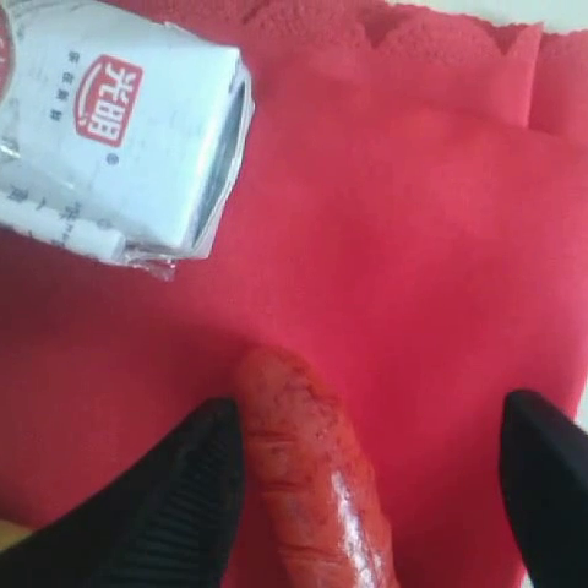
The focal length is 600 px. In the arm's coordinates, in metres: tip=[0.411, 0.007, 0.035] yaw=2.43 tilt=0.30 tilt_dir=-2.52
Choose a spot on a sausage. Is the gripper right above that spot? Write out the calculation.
Sausage: pixel (310, 478)
Spot straight below the gripper: (353, 383)
Offset right in the image: about -0.011 m
Offset up in the image: about -0.018 m
Image right, in the arm's axes = (cos(yaw), sin(yaw)) = (cos(2.43), sin(2.43)) = (-0.757, 0.653)
Image up, in the arm's axes = (-sin(yaw), cos(yaw)) = (-0.653, -0.757)
Move = offset right * image right + offset up * image up = -0.011 * (-0.757, 0.653) + (-0.018) * (-0.653, -0.757) = (0.020, 0.006) m
Target = tip + move = (0.411, 0.007) + (0.020, 0.006) = (0.431, 0.013) m
Distance to move = sqrt(0.020^2 + 0.006^2) = 0.021 m
Lined up (within 0.02 m)? 0.021 >= 0.02, so no
